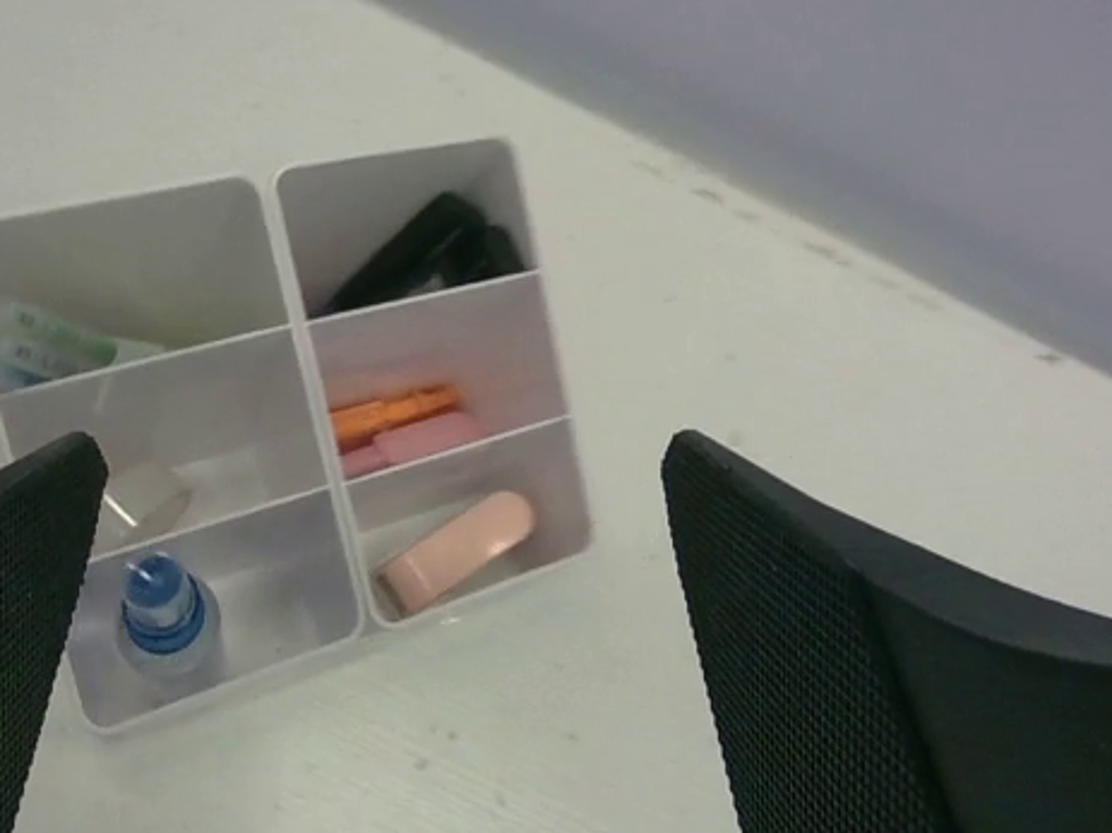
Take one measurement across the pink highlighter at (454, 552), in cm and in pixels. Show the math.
Real size ≈ 6.3 cm
Opposite edges: (392, 594), (530, 502)
Size in the image = √((530 - 392)² + (594 - 502)²) = 166 px
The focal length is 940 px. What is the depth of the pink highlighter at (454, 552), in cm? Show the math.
Depth = focal length × real size / size in the image = 940 × 6.3 / 166 = 35.7 cm
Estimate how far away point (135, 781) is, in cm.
34.0
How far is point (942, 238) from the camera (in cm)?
57.7
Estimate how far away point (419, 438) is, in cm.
40.6
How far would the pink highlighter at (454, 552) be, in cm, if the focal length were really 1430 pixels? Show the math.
Depth = focal length × real size / size in the image = 1430 × 6.3 / 166 = 54.3 cm
